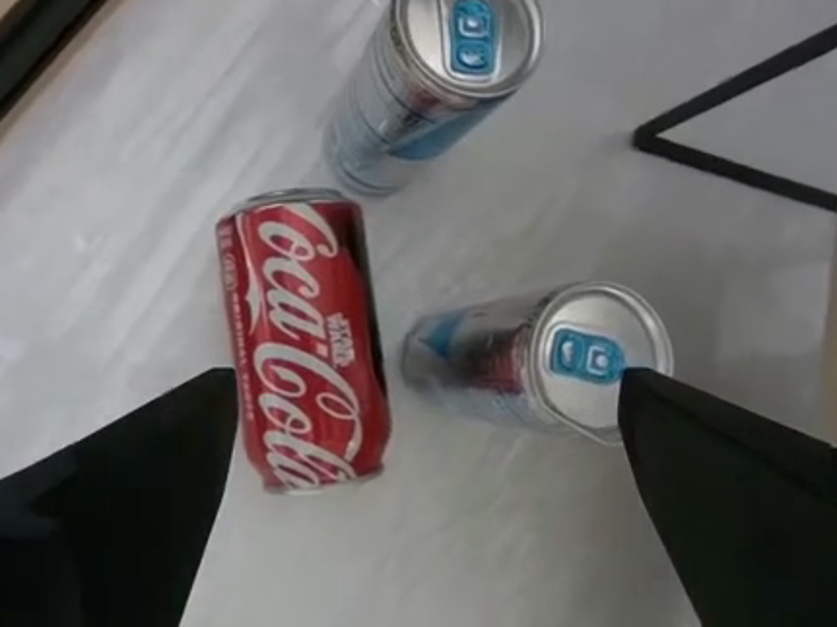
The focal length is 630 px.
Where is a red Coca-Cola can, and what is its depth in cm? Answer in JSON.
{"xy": [292, 249], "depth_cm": 25.0}
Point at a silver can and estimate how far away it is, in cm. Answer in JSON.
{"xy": [451, 55], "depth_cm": 20.0}
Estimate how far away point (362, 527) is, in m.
0.312
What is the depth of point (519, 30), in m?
0.205
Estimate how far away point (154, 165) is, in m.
0.305
